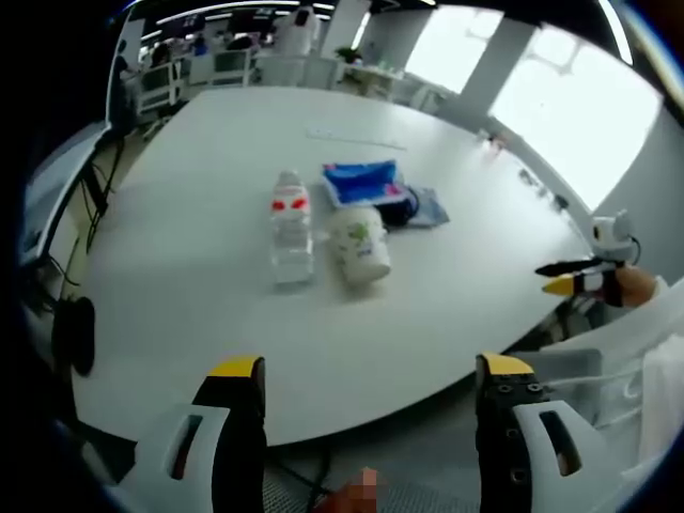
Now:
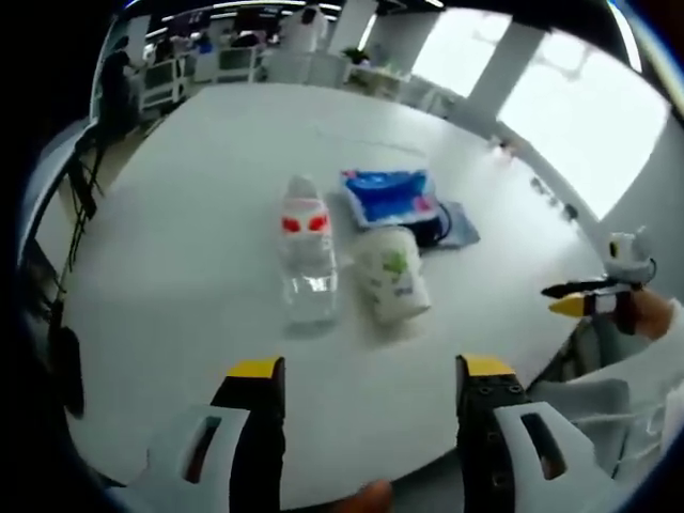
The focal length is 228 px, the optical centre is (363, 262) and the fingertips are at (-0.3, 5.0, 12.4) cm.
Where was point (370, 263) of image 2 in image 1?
[339, 234]
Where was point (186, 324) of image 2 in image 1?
[190, 288]
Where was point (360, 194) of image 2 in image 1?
[336, 181]
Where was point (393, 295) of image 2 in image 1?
[356, 256]
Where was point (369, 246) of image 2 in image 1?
[339, 221]
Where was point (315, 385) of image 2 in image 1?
[293, 332]
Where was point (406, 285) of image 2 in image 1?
[366, 248]
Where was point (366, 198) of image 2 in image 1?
[341, 185]
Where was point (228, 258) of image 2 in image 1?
[226, 235]
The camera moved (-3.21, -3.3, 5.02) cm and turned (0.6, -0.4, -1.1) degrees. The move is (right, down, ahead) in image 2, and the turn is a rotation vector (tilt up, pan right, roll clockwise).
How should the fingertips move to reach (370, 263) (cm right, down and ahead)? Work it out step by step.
Match in image 1: (339, 234)
Lens distortion: small
Corrected for the turn = (339, 234) rotated by (-0.6, 0.4, 1.1) degrees = (341, 236)
Disparity in x = 341 - 370 = -29 px
Pixels from centre = 341 - 363 = -22 px
Depth = (focal length * move right - pixels from centre * move ahead) / disparity = (228 * (-3.21) - (-22) * 5.02) / (-29) = (-731.88 - (-110.44)) / (-29) = -621.44 / (-29) = 21.4 cm
Right of the camera = (x - centre x) * depth / focal length = (370 - 363) * 21.4 / 228 = 0.7 cm
Down from the camera = (y - centre y) * depth / focal length = (263 - 262) * 21.4 / 228 = 0.1 cm
Offset = (right, down, depth) - fingertips = (0.7, 0.1, 21.4) - (-0.3, 5.0, 12.4) = (1.0, -4.9, 9.0) cm
Between the fingers? no
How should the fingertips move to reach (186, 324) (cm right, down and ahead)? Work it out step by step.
Match in image 1: (190, 288)
Lens distortion: too large to triangulate
Depth by eye ≈ 16.1 cm
Right of the camera ≈ -16.8 cm
Down from the camera ≈ 5.8 cm
Offset = (right, down, depth) - fingertips = (-16.8, 5.8, 16.1) - (-0.3, 5.0, 12.4) = (-16.5, 0.8, 3.7) cm
Between the fingers? no
